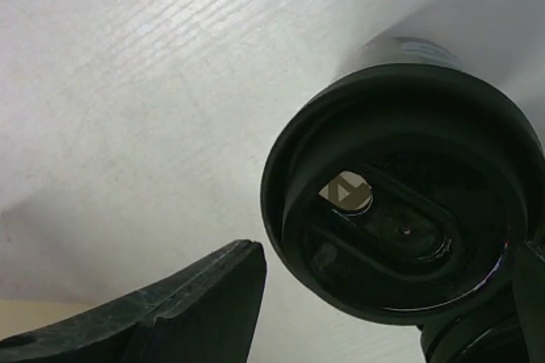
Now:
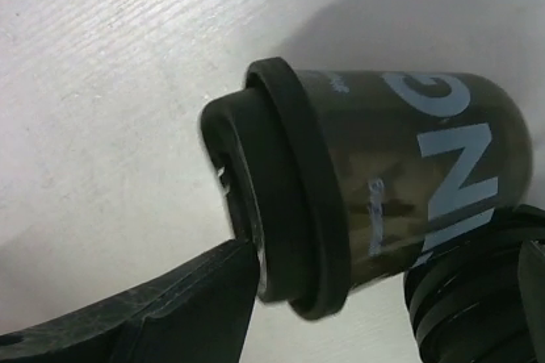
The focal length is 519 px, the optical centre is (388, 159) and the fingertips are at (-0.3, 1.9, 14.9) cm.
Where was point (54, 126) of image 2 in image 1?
[70, 98]
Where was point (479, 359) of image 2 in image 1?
[464, 317]
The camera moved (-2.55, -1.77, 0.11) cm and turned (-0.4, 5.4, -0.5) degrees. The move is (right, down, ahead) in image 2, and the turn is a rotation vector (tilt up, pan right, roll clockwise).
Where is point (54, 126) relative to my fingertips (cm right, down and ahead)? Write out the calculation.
In image 1: (70, 98)
Lens distortion: small
Without the rotation = (70, 98) rotated by (0.4, -5.4, 0.5) degrees = (-1, 87)
Parallax in x = -1 - 54 = -55 px
Pixels from centre = -1 - 388 = -389 px
Depth = (focal length * move right - pixels from centre * move ahead) / parallax = (519 * (-2.55) - (-389) * 0.11) / (-55) = (-1323.45 - (-42.79)) / (-55) = -1280.66 / (-55) = 23.3 cm
Right of the camera ~ -15.2 cm
Down from the camera ~ -1.5 cm
Offset = (right, down, depth) - fingertips = (-15.2, -1.5, 23.3) - (-0.3, 1.9, 14.9) = (-14.9, -3.4, 8.4) cm
Between the fingers? no
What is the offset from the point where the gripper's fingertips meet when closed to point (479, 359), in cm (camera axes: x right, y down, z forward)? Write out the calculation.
In image 1: (464, 317)
Lens distortion: small
Without the rotation = (464, 317) rotated by (0.4, -5.4, 0.5) degrees = (413, 312)
Parallax in x = 413 - 479 = -66 px
Pixels from centre = 413 - 388 = 25 px
Depth = (focal length * move right - pixels from centre * move ahead) / parallax = (519 * (-2.55) - 25 * 0.11) / (-66) = (-1323.45 - 2.75) / (-66) = -1326.2 / (-66) = 20.1 cm
Right of the camera = (x - centre x) * depth / focal length = (479 - 388) * 20.1 / 519 = 3.5 cm
Down from the camera = (y - centre y) * depth / focal length = (359 - 159) * 20.1 / 519 = 7.7 cm
Offset = (right, down, depth) - fingertips = (3.5, 7.7, 20.1) - (-0.3, 1.9, 14.9) = (3.8, 5.8, 5.2) cm
Between the fingers? no
